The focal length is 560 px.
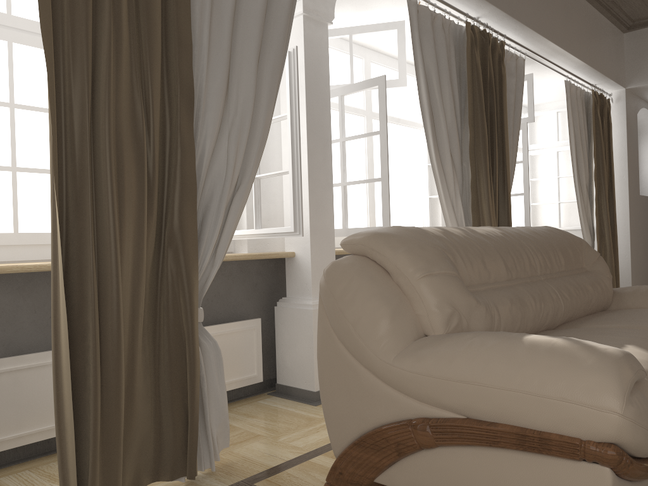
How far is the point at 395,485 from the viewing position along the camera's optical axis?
172 cm

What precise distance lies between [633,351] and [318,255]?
66.0 inches

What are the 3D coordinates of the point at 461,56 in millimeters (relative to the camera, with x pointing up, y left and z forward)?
(1189, -874, 3579)

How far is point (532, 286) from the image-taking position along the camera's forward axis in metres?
2.31

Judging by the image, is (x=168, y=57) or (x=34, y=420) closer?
(x=168, y=57)

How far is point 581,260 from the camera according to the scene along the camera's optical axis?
2.90 m

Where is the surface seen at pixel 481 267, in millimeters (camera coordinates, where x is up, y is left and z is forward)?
(-94, -591, 2102)

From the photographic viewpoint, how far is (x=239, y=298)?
10.3 feet

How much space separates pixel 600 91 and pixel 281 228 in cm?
417

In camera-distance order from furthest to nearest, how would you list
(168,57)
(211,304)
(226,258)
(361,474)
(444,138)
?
(444,138) > (211,304) > (226,258) > (168,57) > (361,474)

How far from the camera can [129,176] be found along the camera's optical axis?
1.81 m

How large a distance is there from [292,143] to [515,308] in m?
1.28

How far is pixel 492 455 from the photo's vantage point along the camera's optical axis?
1501mm

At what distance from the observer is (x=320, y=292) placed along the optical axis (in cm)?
200

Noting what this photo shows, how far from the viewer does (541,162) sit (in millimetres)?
6239

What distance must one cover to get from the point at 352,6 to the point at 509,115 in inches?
55.3

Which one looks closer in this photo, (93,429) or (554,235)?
(93,429)

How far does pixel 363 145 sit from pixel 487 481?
3.01 metres

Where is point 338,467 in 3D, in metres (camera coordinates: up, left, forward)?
(-0.74, -0.05, 1.86)

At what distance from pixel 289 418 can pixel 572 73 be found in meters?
3.89

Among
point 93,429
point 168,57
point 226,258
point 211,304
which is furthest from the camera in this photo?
point 211,304

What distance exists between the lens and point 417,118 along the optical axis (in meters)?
4.74

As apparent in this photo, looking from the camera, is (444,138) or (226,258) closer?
(226,258)
